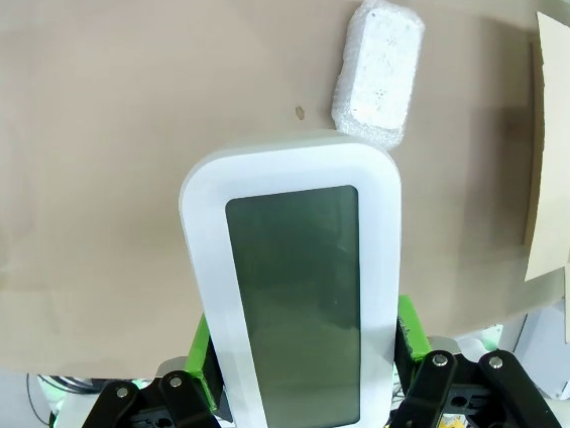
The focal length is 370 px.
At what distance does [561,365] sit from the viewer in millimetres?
1487

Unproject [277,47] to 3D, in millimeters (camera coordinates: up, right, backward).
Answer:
(194, -8, -397)

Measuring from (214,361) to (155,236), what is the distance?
0.335m

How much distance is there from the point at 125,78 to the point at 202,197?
1.154 ft

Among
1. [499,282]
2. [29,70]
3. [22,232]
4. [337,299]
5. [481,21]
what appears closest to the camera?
[337,299]

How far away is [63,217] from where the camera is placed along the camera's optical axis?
39.9 cm

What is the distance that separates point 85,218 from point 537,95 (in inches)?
26.72

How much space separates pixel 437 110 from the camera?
1.473 ft

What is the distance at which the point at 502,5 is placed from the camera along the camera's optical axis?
1.397 ft

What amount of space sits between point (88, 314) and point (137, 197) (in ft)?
0.603

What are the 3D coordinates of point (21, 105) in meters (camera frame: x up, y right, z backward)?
(0.134, -0.326, -0.355)

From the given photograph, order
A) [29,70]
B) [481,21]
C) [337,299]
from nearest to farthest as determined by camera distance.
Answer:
[337,299]
[29,70]
[481,21]

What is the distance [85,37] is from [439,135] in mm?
469

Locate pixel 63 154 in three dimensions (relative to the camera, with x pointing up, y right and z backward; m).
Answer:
(0.072, -0.268, -0.382)

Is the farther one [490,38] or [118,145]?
[490,38]

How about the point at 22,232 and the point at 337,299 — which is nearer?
the point at 337,299

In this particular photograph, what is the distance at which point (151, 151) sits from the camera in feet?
1.319

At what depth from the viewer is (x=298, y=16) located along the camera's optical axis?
39.1 centimetres

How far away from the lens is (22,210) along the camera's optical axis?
0.386m

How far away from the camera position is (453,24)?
42.2 cm

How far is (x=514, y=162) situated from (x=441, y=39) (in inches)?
8.79

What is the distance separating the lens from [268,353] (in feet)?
0.389

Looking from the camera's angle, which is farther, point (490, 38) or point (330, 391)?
point (490, 38)
